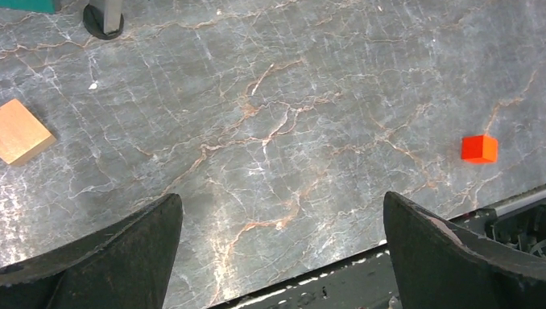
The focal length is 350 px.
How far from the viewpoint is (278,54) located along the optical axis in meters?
0.29

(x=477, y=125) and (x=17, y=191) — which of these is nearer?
(x=17, y=191)

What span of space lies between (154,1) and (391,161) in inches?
9.55

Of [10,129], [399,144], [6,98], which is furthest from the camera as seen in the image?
[399,144]

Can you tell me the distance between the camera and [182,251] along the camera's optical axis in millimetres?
238

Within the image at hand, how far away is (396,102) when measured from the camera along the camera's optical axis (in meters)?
0.34

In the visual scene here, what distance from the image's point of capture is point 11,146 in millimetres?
183

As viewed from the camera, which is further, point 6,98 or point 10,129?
point 6,98

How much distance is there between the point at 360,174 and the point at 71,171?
224 millimetres

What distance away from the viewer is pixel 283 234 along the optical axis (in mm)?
272

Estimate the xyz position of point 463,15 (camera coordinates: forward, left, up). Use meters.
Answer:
(0.402, -0.225, 0.164)

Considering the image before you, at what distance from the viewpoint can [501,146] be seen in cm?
41.2

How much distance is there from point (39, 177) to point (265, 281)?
0.540 feet

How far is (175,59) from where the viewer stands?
24.9cm

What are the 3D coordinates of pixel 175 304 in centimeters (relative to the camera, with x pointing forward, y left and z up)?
(23.3, 6.5, -10.1)

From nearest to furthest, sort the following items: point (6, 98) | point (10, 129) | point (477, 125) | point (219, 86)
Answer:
point (10, 129)
point (6, 98)
point (219, 86)
point (477, 125)

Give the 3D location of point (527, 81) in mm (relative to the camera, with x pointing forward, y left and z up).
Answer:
(453, -343, 98)

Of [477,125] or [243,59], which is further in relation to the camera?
[477,125]

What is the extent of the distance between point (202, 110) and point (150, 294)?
0.16 meters

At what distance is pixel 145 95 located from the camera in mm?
238

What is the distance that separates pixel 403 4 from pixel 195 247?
31.4 centimetres

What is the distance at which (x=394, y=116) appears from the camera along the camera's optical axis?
33.7 centimetres

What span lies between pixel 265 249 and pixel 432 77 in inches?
10.11
